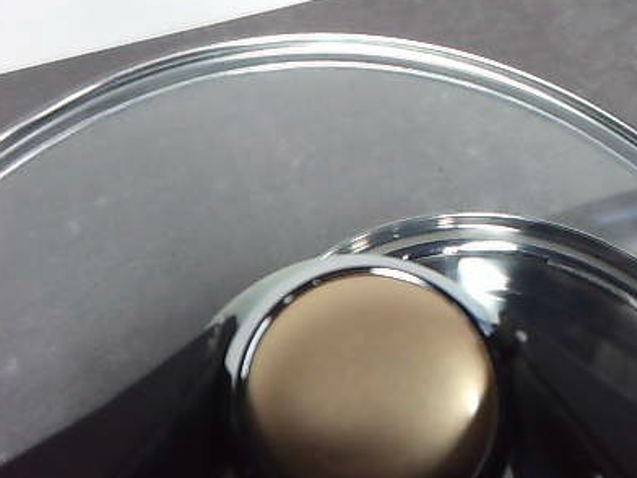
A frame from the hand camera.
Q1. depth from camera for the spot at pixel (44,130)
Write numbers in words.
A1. eighteen centimetres

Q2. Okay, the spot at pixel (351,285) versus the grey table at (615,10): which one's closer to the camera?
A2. the spot at pixel (351,285)

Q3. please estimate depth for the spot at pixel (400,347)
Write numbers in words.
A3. eleven centimetres

